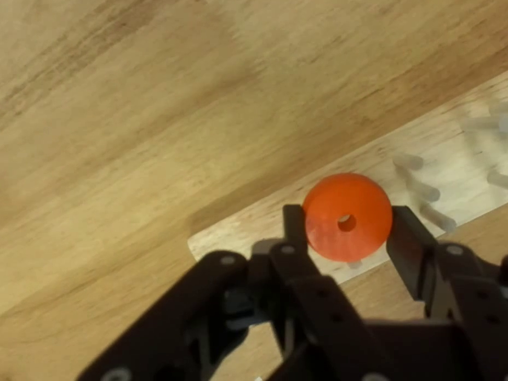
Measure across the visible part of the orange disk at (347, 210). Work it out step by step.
Actual size ~ 3.7 cm
Endpoints: (342, 173), (354, 263)
Size in pixels = sqrt((354 - 342)**2 + (263 - 173)**2) = 91 px
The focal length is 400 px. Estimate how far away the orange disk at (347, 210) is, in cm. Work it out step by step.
Depth = focal length * actual size / size in pixels = 400 * 3.7 / 91 = 16.3 cm
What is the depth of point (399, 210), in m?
0.16
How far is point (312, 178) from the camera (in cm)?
19.6
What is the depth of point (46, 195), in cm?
20.8
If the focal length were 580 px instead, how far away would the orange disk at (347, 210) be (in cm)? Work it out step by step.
Depth = focal length * actual size / size in pixels = 580 * 3.7 / 91 = 23.6 cm
